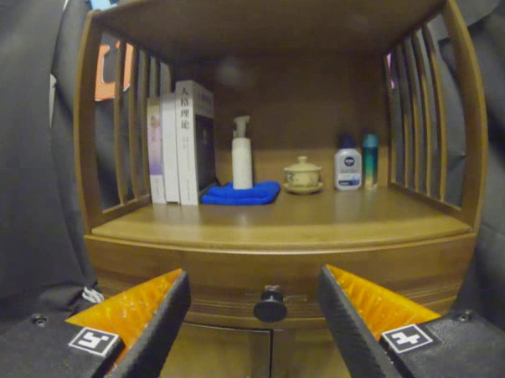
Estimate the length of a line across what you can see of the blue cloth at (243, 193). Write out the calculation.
Real size ≈ 14.4 cm
Edges: (201, 196), (278, 192)
Size in pixels = √((278 - 201)² + (196 - 192)²) = 77 px
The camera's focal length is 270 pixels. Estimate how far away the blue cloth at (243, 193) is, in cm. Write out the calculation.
Distance from the camera = focal length × real size / size in pixels = 270 × 14.4 / 77 = 50.5 cm
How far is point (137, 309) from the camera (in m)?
0.09
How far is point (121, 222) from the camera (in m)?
0.37
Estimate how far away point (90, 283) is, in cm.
95.1
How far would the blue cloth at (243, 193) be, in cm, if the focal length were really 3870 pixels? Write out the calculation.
Distance from the camera = focal length × real size / size in pixels = 3870 × 14.4 / 77 = 723.7 cm
